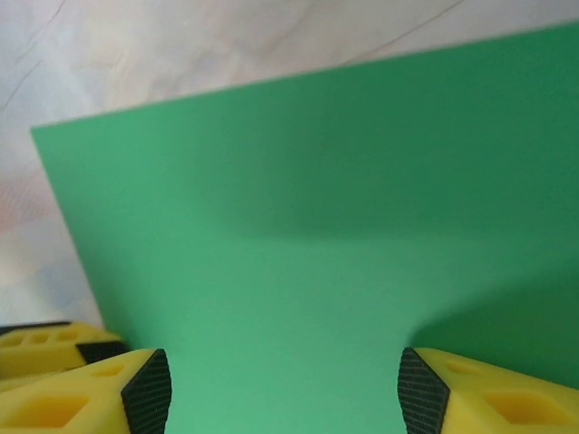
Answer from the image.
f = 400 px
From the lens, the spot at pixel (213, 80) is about 9.8 centimeters away.
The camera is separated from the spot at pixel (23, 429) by 5.9 centimeters.
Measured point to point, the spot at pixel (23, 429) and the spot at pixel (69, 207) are 13.2 centimeters apart.
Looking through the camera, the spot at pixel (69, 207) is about 17.3 centimeters away.
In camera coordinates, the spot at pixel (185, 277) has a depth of 13.8 centimeters.
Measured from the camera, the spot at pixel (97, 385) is 7.2 centimeters away.
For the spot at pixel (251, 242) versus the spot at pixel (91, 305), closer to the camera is the spot at pixel (251, 242).
